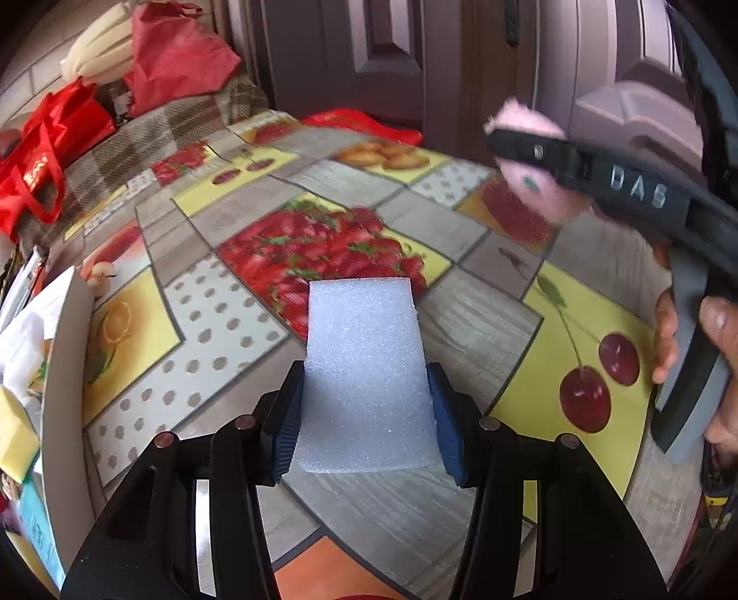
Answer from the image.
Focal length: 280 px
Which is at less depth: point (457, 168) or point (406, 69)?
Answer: Point (457, 168).
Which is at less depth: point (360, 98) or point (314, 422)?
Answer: Point (314, 422).
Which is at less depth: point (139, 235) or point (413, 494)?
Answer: Point (413, 494).
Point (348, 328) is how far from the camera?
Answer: About 12.2 cm.
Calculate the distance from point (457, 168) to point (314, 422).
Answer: About 27.0 cm.
